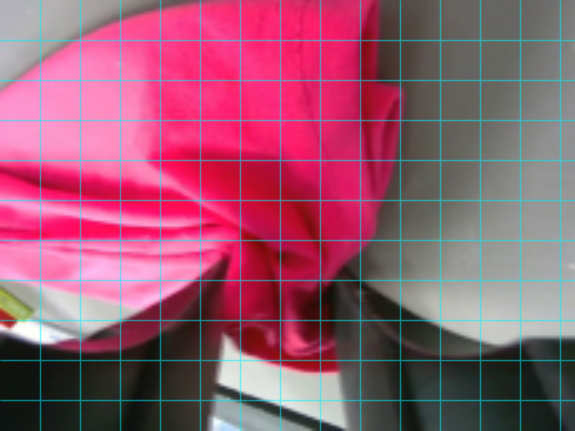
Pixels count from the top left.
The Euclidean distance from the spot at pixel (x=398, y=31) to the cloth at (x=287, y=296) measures 86 mm.
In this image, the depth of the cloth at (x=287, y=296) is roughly 122 mm.
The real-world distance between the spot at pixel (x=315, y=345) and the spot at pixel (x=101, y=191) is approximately 123 mm.
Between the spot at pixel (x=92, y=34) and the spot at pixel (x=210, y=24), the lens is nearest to the spot at pixel (x=210, y=24).
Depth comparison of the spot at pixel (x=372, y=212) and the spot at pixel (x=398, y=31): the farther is the spot at pixel (x=372, y=212).
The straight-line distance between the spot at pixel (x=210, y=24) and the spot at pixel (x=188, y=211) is 74 mm.
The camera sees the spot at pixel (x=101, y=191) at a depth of 169 mm.
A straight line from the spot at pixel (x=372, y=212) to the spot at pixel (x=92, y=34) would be 103 mm long.
